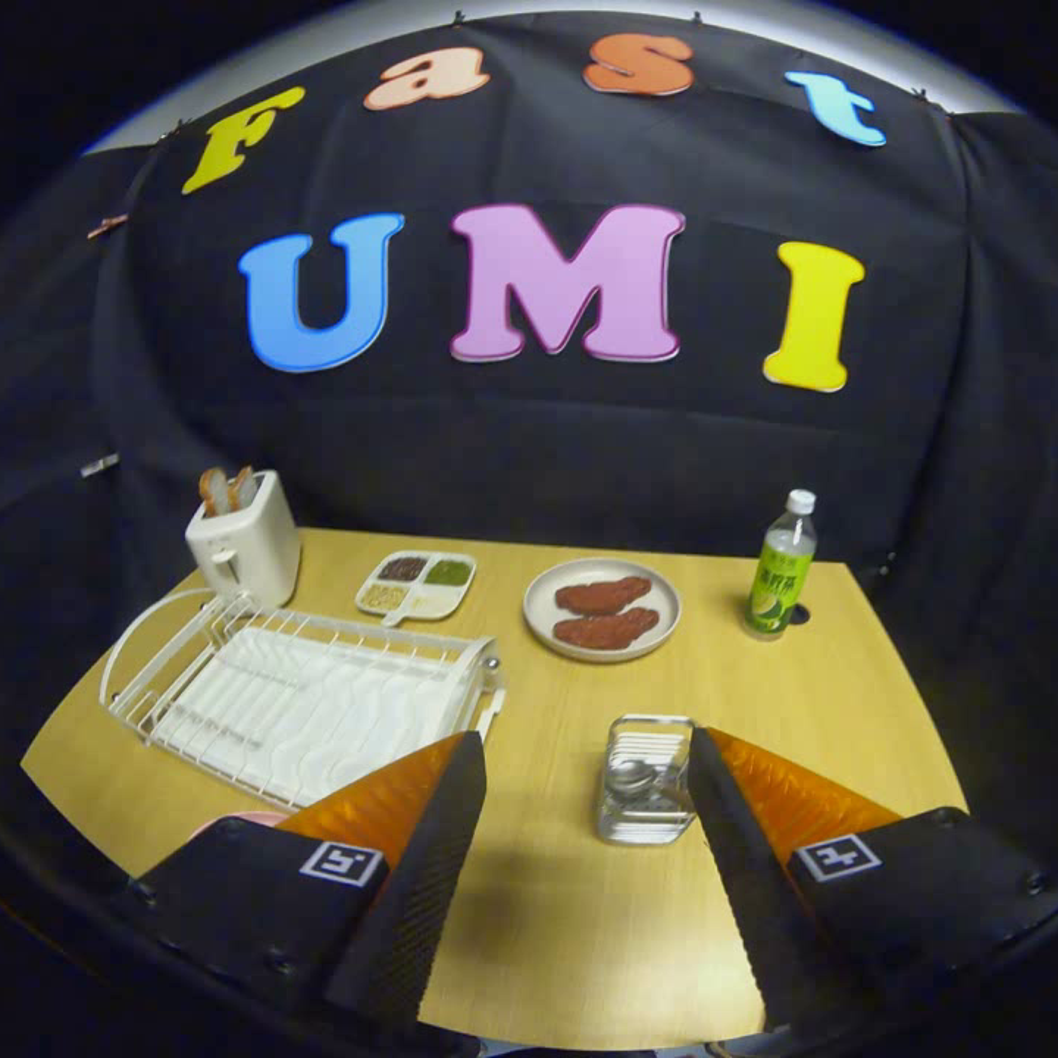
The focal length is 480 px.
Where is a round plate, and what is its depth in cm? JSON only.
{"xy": [540, 610], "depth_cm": 60.9}
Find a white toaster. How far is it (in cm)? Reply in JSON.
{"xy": [246, 541], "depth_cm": 49.8}
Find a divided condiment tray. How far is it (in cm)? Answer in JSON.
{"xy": [416, 585], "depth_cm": 63.7}
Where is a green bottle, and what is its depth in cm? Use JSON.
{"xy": [782, 570], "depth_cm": 52.2}
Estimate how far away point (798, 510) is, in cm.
49.4
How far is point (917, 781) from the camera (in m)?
0.352
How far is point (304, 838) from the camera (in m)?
0.064
